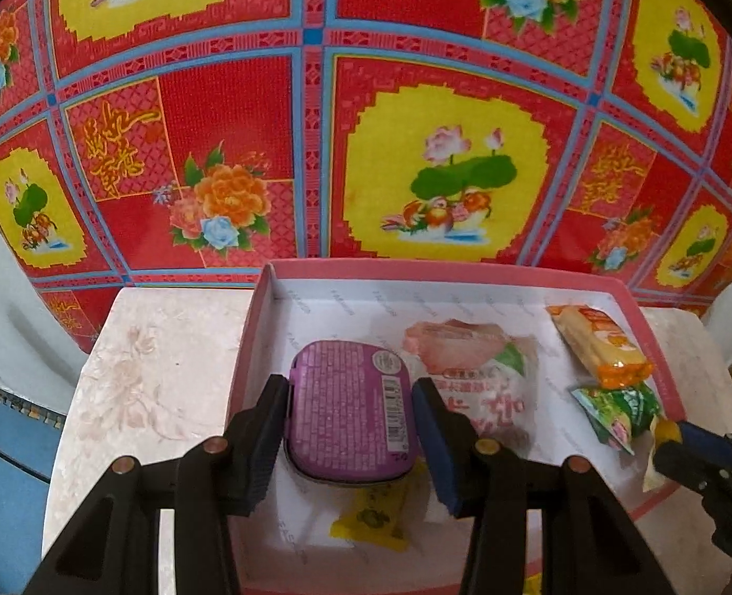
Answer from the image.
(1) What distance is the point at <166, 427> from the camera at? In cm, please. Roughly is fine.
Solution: Roughly 14 cm.
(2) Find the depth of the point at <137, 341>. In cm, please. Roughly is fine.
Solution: Roughly 17 cm.
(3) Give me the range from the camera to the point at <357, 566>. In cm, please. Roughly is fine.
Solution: Roughly 10 cm.
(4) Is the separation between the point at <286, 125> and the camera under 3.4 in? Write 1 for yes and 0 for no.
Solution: 0
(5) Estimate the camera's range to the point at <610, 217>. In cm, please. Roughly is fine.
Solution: Roughly 18 cm.
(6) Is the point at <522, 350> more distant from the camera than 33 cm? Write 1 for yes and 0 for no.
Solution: 0
